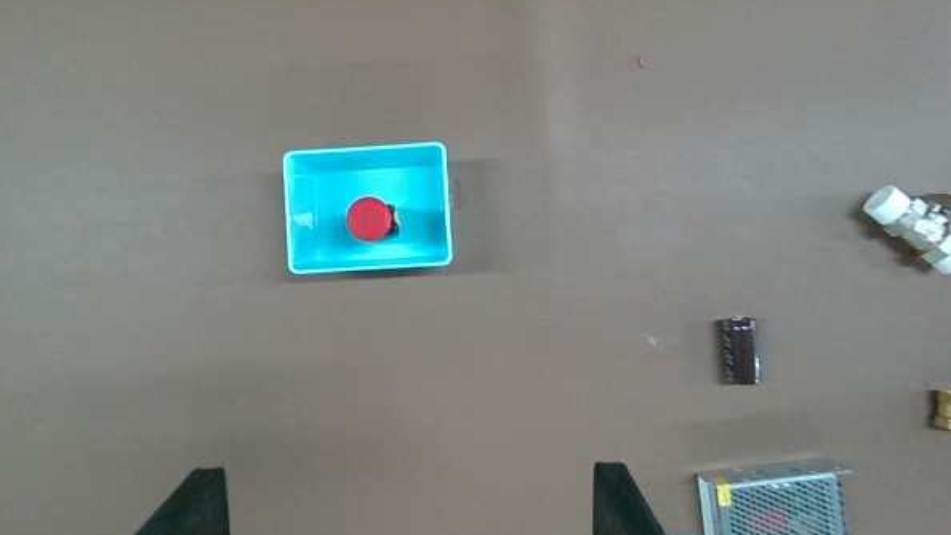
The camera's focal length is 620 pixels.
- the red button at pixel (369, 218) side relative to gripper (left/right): left
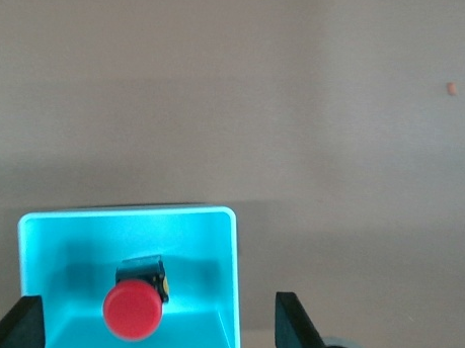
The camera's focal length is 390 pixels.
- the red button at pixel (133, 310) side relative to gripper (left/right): left
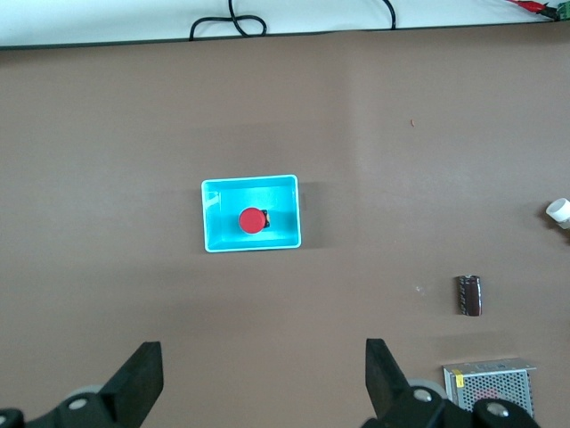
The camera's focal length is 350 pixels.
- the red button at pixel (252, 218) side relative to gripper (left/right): left
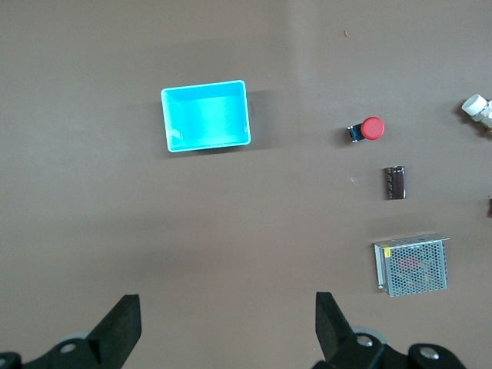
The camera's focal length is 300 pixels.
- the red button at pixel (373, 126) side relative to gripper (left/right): right
